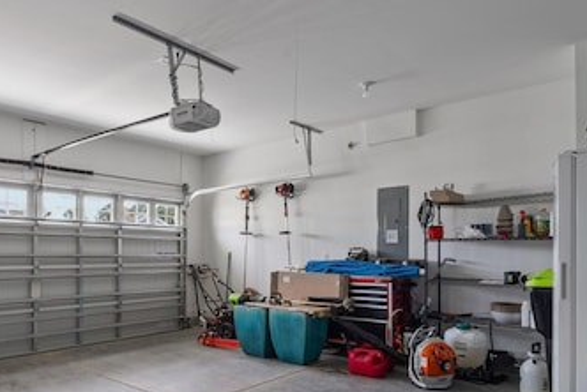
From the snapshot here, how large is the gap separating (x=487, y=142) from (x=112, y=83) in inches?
168

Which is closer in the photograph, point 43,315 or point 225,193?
point 43,315

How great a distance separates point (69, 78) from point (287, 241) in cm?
401

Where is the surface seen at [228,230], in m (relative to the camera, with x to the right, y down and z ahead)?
(-1.22, 0.65, 7.85)

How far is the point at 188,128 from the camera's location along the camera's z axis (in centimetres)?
366

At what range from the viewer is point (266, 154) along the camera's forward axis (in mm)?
7577

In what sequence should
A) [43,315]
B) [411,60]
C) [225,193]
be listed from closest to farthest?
[411,60] < [43,315] < [225,193]

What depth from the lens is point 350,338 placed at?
5.43 metres

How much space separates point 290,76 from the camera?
186 inches

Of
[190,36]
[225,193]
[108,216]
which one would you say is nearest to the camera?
[190,36]

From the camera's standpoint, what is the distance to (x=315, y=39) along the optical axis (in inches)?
156

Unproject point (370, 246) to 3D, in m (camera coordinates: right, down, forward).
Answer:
(1.00, 0.74, 6.34)

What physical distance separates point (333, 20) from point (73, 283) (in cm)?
488

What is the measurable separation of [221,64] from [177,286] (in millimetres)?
4690

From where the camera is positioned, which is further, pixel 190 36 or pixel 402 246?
pixel 402 246

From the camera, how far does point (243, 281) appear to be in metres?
7.55

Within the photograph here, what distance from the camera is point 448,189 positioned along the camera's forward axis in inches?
224

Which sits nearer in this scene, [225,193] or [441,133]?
[441,133]

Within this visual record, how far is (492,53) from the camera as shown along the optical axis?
14.8ft

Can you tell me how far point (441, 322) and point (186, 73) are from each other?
161 inches

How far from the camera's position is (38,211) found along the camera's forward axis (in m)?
5.63

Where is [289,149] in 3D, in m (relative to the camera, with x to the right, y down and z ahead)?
(-0.15, -0.71, 7.34)

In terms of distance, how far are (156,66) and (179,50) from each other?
1.61ft
